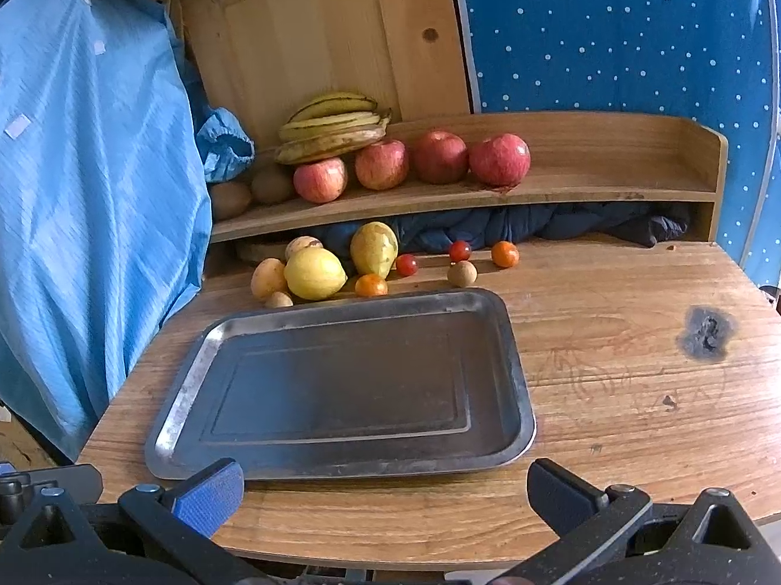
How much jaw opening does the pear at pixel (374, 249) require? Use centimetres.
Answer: 5.4 centimetres
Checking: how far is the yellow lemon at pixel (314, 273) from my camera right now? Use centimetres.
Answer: 44.5 centimetres
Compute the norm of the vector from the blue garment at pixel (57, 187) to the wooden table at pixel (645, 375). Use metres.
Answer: 0.589 metres
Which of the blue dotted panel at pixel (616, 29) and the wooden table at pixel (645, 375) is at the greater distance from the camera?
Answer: the blue dotted panel
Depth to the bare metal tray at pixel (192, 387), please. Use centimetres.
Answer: 39.3 centimetres
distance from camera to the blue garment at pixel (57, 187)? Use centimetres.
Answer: 34.4 centimetres
